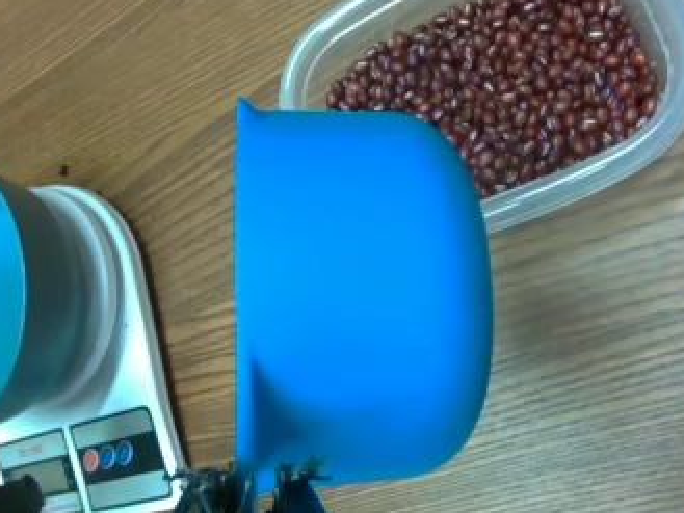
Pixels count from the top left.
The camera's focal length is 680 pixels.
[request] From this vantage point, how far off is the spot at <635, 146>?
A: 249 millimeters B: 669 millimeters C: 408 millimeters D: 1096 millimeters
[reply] A
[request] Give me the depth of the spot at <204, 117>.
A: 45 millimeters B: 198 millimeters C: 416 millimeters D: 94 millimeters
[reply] C
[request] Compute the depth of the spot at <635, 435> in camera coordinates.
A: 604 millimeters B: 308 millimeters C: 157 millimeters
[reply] B
